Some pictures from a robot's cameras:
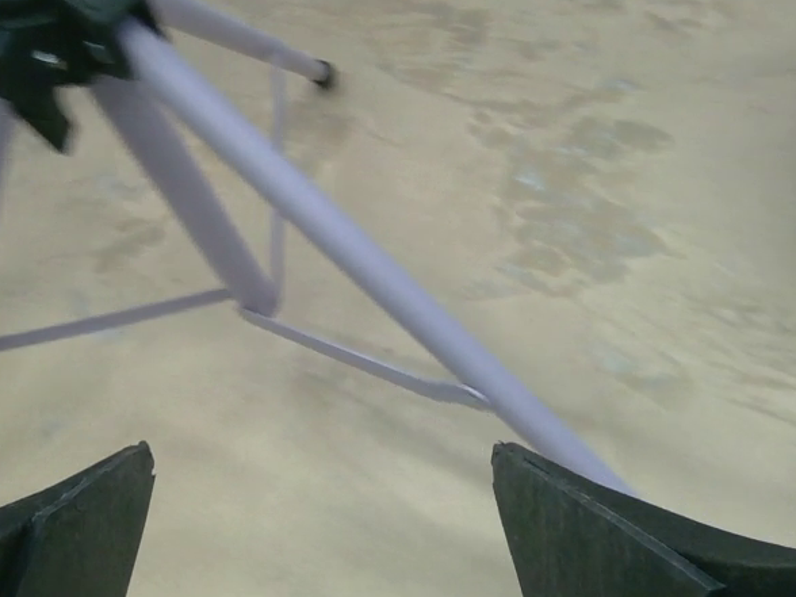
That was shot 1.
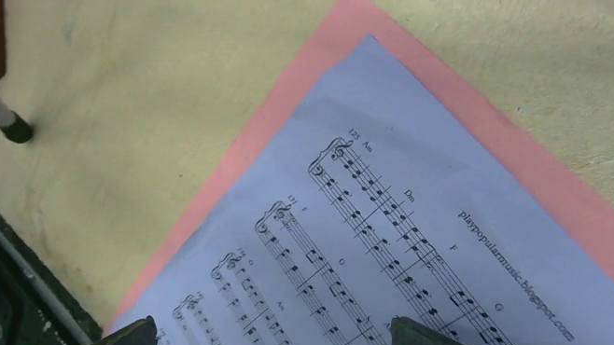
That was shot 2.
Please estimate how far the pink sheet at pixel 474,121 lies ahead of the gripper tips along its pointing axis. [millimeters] That'd be 48 millimetres.
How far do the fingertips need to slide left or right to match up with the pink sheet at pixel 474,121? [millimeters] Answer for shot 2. Around 73 millimetres right.
